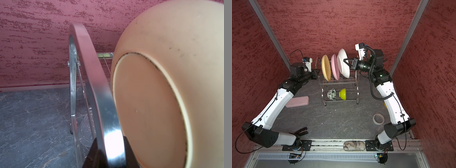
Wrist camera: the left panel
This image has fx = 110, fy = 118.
Give the straight-line distance between the handle near (x=89, y=75) and the tool tip. A rough figure will do.
Answer: About 2 inches.
